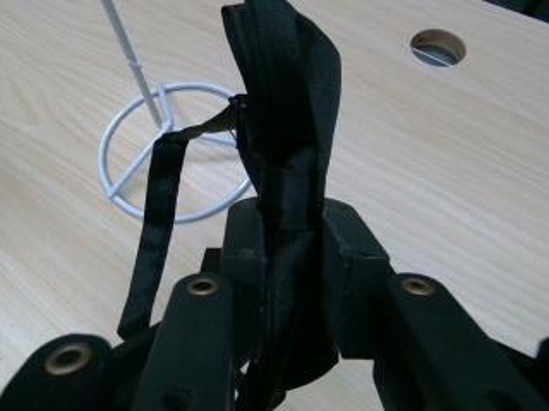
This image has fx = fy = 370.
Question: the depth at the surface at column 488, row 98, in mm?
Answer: Estimated at 321 mm.

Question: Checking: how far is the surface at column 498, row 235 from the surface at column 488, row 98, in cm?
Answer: About 12.4 cm, straight-line.

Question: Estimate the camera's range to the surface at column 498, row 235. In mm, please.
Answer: About 270 mm.

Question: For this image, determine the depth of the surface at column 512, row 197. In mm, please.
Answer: Roughly 282 mm from the viewpoint.

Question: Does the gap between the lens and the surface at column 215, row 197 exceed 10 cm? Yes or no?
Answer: yes

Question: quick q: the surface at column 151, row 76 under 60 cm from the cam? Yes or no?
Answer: yes

